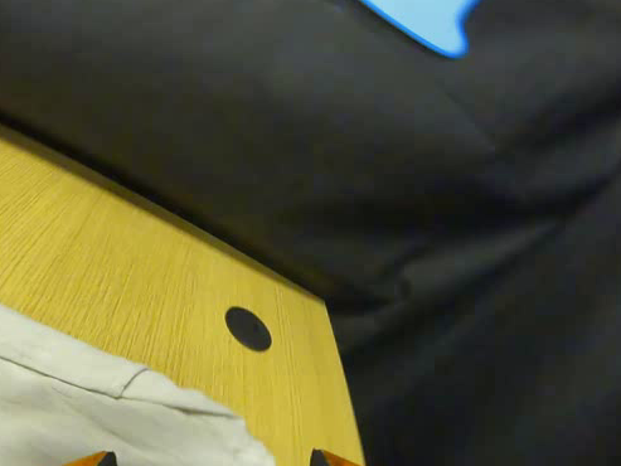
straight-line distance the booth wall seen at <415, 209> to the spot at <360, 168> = 10.8 centimetres
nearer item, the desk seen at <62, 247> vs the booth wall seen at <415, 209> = the desk
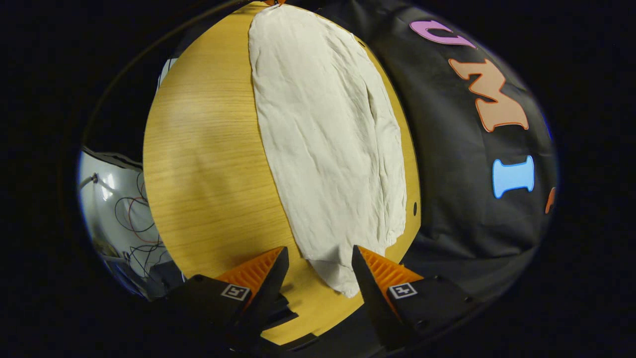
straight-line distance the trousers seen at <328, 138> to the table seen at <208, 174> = 13.6 centimetres
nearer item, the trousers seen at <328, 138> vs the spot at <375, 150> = the trousers seen at <328, 138>
